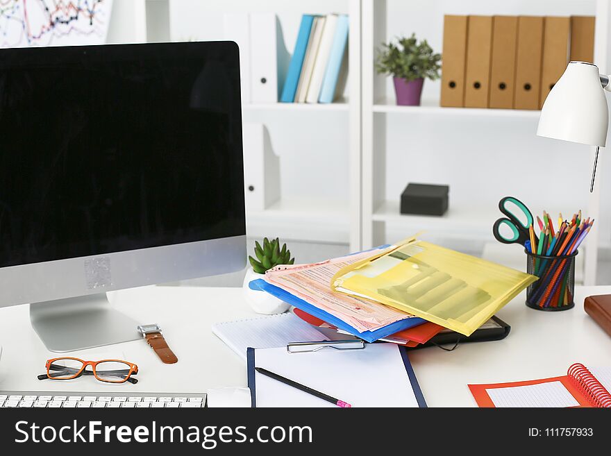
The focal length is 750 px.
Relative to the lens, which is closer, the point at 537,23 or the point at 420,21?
the point at 537,23

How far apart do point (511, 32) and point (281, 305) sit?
159 centimetres

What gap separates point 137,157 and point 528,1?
2503 mm

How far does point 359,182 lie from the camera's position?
271 centimetres

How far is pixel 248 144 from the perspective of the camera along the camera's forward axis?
2787 mm

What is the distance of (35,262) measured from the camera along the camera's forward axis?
3.79 ft

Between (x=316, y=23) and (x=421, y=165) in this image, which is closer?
(x=316, y=23)

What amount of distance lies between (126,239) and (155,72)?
0.27 metres

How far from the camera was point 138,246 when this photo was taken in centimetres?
122

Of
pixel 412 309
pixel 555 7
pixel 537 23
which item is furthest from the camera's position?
pixel 555 7

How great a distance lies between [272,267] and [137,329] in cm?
26

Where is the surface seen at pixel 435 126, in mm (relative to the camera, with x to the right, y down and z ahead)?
(599, -467, 3436)

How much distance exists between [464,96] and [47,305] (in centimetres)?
175

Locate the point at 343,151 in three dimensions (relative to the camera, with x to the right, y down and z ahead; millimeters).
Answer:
(181, -365, 3564)

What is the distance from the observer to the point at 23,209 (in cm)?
113

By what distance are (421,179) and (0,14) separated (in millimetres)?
2087

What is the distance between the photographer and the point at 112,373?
43.1 inches

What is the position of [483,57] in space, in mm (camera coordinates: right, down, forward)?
(603, -576, 2529)

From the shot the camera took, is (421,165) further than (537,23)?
Yes

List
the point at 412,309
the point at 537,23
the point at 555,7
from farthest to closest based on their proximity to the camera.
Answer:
the point at 555,7, the point at 537,23, the point at 412,309

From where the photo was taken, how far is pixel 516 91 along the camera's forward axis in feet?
8.33

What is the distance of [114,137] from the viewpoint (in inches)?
46.1

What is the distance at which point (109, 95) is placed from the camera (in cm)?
116
